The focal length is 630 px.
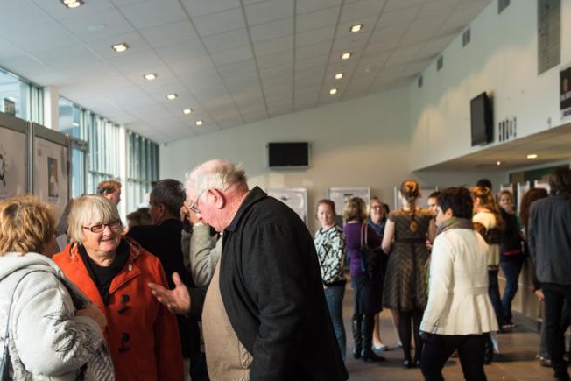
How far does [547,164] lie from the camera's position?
11814 millimetres

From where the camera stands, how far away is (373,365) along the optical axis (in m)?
6.03

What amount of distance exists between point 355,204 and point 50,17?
3438 millimetres

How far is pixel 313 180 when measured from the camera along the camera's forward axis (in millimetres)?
16628

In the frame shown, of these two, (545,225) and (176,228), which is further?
(545,225)

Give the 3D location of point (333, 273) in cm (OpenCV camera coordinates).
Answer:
(43, 76, 571)

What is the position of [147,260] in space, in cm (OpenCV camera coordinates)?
(-56, 29, 252)

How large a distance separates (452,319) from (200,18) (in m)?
4.79

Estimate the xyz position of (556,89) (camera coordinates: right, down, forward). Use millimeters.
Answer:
(3036, -1126, 7119)

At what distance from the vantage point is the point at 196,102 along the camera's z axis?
1205 cm

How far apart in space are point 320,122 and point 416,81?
8.78ft

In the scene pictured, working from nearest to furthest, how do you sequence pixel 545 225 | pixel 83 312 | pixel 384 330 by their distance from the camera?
pixel 83 312 < pixel 545 225 < pixel 384 330

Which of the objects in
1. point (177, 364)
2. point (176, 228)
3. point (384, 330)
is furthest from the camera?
point (384, 330)

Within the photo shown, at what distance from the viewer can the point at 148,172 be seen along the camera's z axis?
16.3 metres

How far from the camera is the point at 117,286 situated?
2391mm

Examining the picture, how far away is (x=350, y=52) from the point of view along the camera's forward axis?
11.1 meters

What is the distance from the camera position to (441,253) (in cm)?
363

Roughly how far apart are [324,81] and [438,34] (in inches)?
114

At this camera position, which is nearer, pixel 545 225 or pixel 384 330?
pixel 545 225

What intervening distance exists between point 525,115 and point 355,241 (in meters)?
3.38

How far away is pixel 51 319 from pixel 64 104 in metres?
9.19

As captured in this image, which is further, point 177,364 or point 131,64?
point 131,64

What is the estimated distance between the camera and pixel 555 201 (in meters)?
5.36
